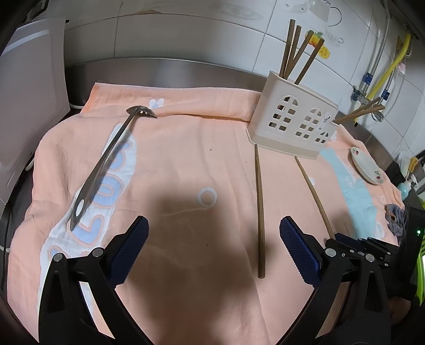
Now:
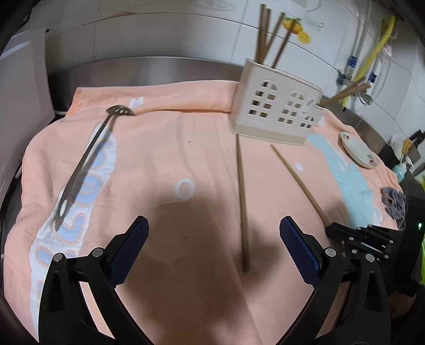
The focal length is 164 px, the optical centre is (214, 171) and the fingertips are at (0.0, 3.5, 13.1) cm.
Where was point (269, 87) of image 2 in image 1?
[291, 102]
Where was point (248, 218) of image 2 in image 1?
[264, 228]
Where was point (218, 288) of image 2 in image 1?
[235, 293]
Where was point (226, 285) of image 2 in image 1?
[243, 291]
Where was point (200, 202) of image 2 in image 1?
[221, 211]
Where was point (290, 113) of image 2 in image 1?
[308, 128]
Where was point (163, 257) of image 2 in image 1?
[185, 263]
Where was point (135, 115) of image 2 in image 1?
[156, 117]
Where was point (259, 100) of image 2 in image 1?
[279, 114]
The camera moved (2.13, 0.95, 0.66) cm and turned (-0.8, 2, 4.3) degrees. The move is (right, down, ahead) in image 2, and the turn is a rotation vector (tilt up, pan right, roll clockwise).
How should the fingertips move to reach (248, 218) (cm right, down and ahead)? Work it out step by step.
In image 1: (264, 228)
Lens distortion: too large to triangulate
Depth ≈ 18.6 cm
Right of the camera ≈ 4.1 cm
Down from the camera ≈ 5.5 cm
From the fingertips = (right, down, depth) − fingertips = (4.1, 5.5, 18.6) − (0.0, 3.5, 13.1) = (4.1, 2.0, 5.5) cm
If I closed now, would that point be between the fingertips? no
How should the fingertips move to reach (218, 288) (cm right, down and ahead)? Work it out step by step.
In image 1: (235, 293)
Lens distortion: too large to triangulate
Depth ≈ 12.4 cm
Right of the camera ≈ 0.4 cm
Down from the camera ≈ 10.8 cm
From the fingertips = (right, down, depth) − fingertips = (0.4, 10.8, 12.4) − (0.0, 3.5, 13.1) = (0.4, 7.3, -0.7) cm
If I closed now, would that point be between the fingertips? no
